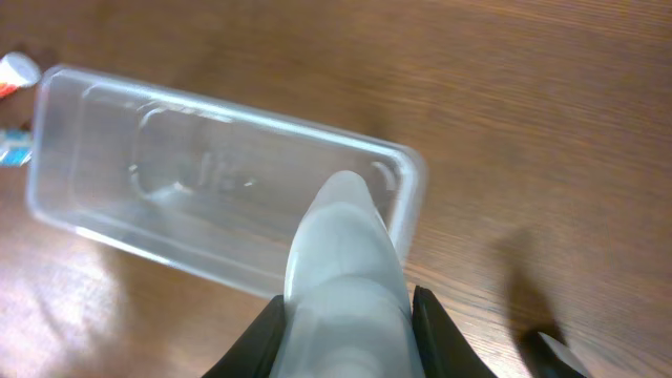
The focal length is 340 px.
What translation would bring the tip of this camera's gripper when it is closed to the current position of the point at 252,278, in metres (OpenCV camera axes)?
(-0.087, 0.064, 0.273)

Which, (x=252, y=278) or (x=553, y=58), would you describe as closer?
(x=553, y=58)

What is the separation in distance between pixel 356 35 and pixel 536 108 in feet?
0.585

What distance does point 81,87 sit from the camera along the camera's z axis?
0.305m

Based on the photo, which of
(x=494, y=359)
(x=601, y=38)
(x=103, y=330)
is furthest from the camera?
(x=103, y=330)

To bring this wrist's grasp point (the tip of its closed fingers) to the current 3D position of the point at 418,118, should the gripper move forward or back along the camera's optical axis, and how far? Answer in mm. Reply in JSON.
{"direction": "forward", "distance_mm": 228}

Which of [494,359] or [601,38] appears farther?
[494,359]

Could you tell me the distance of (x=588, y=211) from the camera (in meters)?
0.300

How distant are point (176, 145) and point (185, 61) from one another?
0.298 ft

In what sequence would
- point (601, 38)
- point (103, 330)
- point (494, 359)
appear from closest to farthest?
point (601, 38)
point (494, 359)
point (103, 330)

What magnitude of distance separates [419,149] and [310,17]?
0.555 feet

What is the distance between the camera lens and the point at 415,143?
1.066 ft

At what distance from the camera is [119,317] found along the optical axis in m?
0.407

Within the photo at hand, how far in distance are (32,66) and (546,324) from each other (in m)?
0.622

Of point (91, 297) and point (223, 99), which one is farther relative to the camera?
point (91, 297)

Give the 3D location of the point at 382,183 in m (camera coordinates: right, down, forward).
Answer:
(0.049, -0.004, 0.333)

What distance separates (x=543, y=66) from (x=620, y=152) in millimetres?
99

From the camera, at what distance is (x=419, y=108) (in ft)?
1.055

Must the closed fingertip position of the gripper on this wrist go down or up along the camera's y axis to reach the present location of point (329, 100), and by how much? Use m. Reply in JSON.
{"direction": "up", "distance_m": 0.121}

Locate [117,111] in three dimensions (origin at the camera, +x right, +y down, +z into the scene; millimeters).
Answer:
(-230, -81, 360)

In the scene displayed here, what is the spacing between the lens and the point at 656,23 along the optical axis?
0.282 meters

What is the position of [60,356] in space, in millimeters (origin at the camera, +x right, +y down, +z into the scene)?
(-345, 214, 427)

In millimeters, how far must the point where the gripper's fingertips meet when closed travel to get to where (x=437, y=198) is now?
252

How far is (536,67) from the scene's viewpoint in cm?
30.0

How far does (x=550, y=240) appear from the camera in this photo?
0.308m

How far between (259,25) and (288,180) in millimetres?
160

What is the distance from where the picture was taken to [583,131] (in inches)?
11.67
